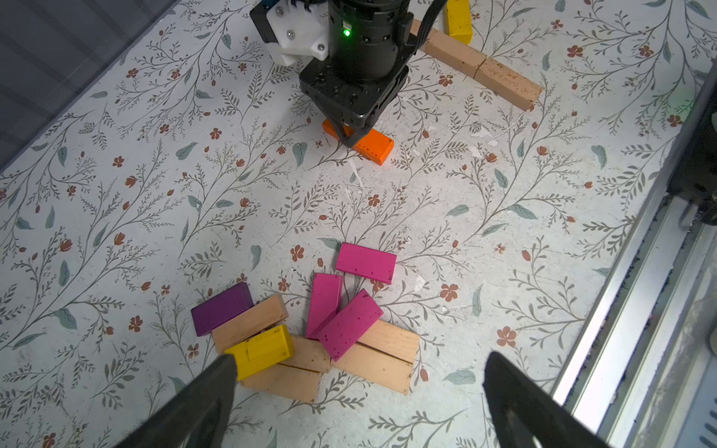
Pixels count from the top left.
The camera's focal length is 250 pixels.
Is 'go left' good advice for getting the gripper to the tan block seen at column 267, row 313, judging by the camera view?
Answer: yes
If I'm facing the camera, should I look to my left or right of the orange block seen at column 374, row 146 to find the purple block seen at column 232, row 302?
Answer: right
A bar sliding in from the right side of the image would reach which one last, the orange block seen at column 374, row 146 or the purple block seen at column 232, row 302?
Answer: the purple block
